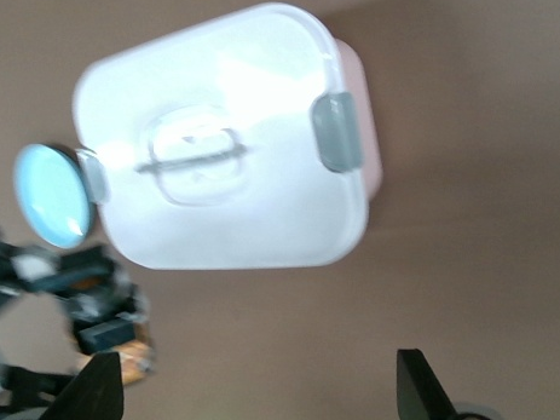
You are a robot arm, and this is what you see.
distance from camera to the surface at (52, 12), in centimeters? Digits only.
72.2
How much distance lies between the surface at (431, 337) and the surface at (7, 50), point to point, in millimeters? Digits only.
814
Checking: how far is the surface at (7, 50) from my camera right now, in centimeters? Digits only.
79.9
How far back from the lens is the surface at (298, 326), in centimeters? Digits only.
66.2
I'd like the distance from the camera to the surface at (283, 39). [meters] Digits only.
0.389
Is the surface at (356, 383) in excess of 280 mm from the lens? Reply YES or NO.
YES
